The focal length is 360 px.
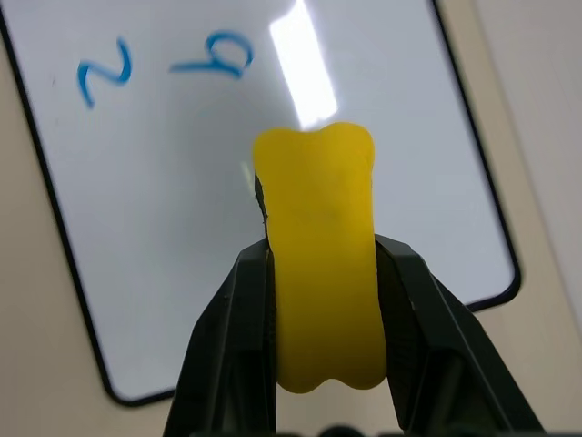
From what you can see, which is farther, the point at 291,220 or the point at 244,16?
the point at 244,16

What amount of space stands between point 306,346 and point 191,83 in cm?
14.9

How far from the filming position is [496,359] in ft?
0.199

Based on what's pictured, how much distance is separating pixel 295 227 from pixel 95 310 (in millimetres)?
151

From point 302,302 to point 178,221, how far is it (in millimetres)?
120

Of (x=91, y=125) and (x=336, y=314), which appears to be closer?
(x=336, y=314)

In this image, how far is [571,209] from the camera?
0.203 m

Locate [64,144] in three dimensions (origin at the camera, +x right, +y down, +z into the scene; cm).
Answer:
(-11.3, -3.7, 18.0)

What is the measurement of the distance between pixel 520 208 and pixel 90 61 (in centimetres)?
24.2

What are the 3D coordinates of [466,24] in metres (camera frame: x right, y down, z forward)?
(0.098, -0.105, 0.193)

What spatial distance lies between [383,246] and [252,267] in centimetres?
3.0

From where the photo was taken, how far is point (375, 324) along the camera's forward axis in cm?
7.7

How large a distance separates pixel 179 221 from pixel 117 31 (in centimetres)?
10.0

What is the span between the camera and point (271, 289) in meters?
0.074

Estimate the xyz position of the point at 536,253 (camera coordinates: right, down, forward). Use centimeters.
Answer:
(14.0, 2.0, 19.9)

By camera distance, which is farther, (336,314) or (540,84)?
(540,84)

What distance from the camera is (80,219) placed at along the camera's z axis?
18.2 centimetres

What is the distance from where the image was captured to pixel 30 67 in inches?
7.05

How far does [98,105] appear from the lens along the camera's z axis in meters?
0.180

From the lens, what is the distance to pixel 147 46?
178 millimetres

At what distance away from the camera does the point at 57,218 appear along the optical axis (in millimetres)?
181
